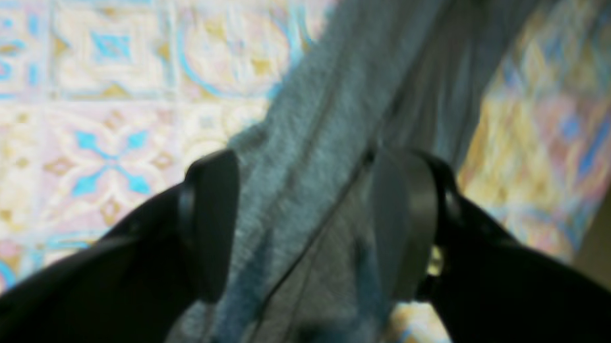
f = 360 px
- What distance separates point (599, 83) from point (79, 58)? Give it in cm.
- I get 43.0 cm.
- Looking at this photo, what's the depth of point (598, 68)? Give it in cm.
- Point (598, 68) sits about 32.4 cm away.
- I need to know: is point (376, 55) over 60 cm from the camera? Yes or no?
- no
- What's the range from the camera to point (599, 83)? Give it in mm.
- Looks like 320 mm.
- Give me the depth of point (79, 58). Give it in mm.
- Close to 260 mm.
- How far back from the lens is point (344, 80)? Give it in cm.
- It's about 26.4 cm away.
